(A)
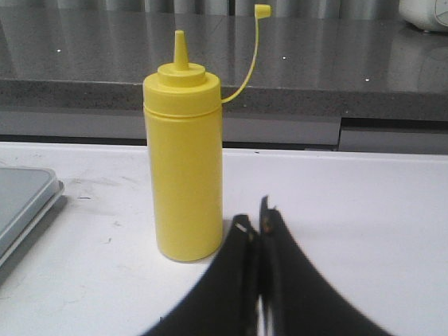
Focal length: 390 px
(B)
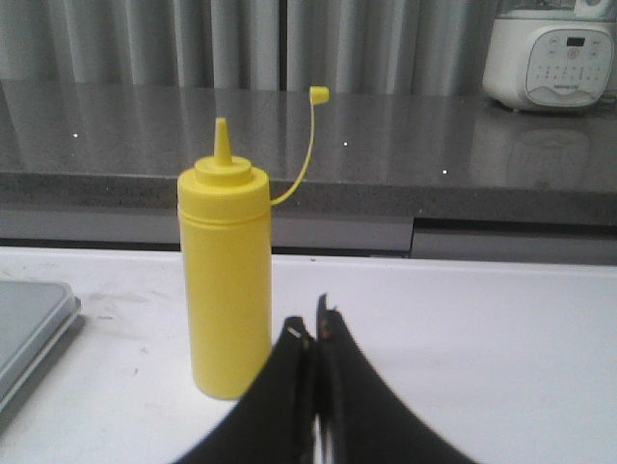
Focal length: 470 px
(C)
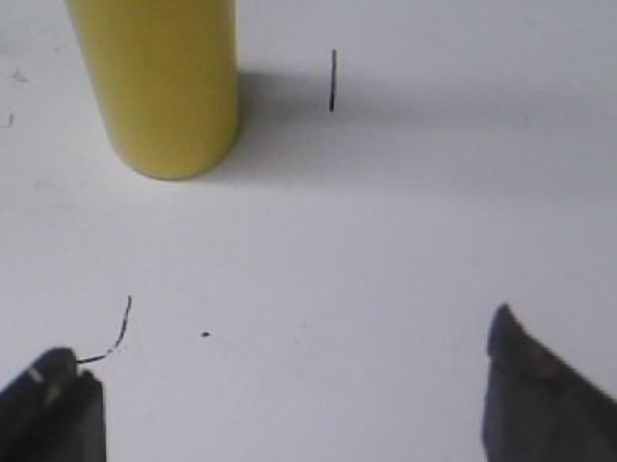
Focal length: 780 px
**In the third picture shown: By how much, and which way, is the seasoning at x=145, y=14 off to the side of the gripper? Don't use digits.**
Five centimetres left.

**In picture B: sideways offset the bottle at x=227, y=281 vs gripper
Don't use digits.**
Six centimetres left.

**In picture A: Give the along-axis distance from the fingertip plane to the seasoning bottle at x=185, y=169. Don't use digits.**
Nineteen centimetres.

